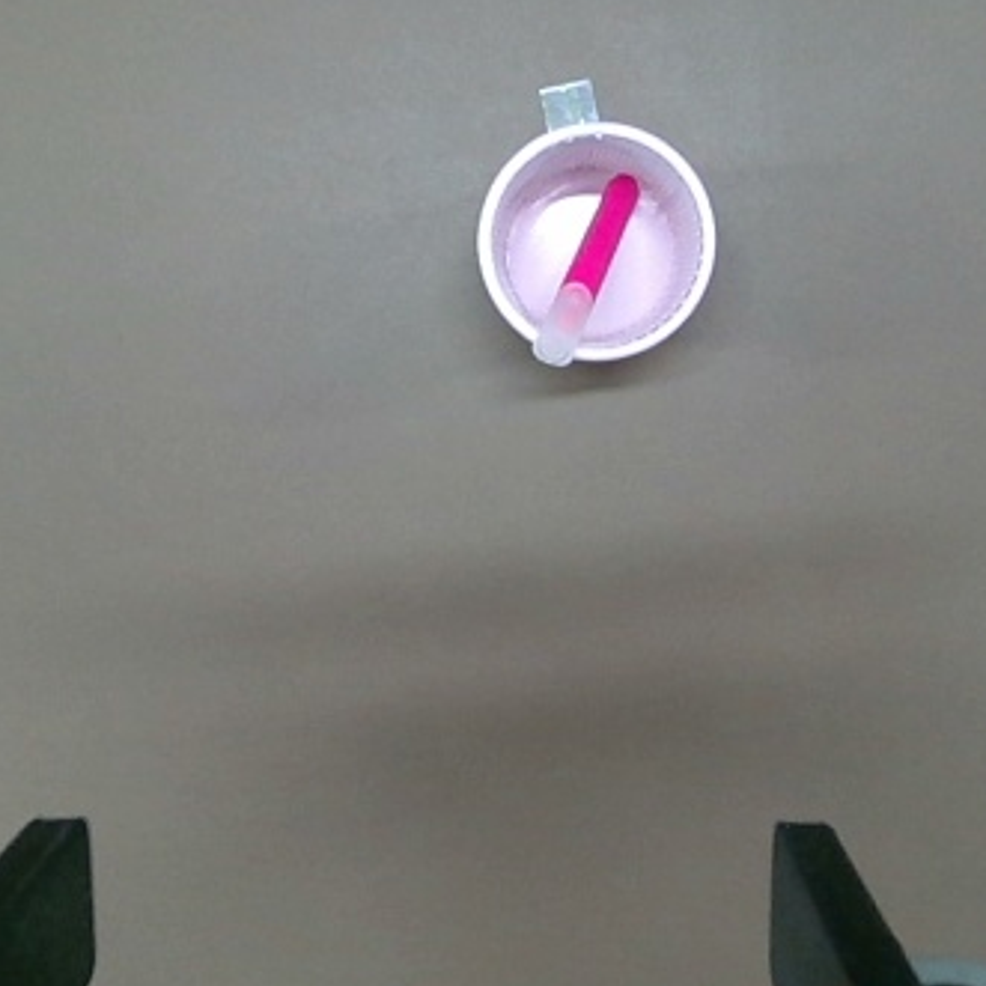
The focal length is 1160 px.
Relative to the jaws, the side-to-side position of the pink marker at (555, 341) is 2.8 cm right.
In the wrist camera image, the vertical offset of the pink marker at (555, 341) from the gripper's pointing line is 6.4 cm up.
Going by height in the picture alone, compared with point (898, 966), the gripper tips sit higher.
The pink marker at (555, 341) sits 45.8 cm from the camera.
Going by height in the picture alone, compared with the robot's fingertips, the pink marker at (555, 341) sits higher.
